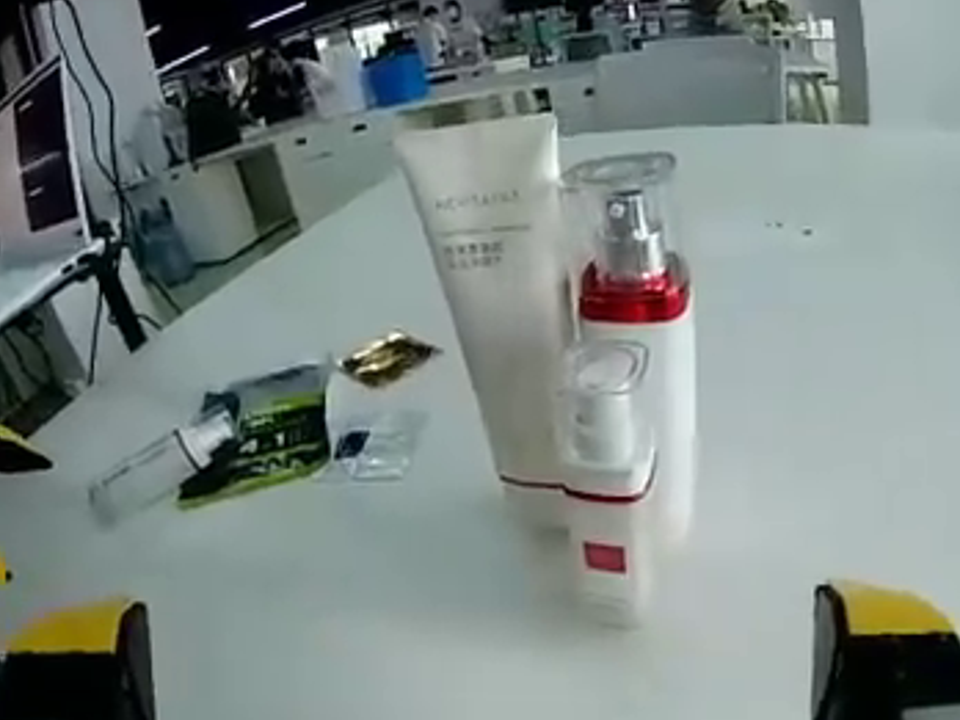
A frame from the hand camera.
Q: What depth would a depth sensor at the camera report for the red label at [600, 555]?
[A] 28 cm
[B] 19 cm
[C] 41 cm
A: B
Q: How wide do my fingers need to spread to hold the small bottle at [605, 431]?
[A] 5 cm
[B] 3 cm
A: B
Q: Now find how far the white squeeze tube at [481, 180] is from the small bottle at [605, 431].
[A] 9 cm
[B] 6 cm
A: A
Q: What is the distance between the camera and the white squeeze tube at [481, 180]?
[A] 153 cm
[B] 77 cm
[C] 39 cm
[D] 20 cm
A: D
